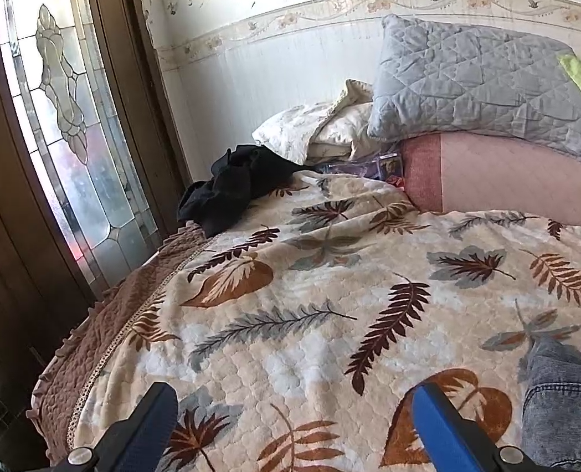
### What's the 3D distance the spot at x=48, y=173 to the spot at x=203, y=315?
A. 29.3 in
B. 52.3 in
A

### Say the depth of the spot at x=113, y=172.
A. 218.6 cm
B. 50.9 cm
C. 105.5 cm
C

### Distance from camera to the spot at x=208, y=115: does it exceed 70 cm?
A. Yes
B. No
A

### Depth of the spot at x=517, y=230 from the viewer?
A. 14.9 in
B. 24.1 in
B

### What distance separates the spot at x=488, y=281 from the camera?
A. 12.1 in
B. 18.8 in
B

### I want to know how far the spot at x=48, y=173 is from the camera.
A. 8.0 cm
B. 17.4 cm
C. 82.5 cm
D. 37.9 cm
C

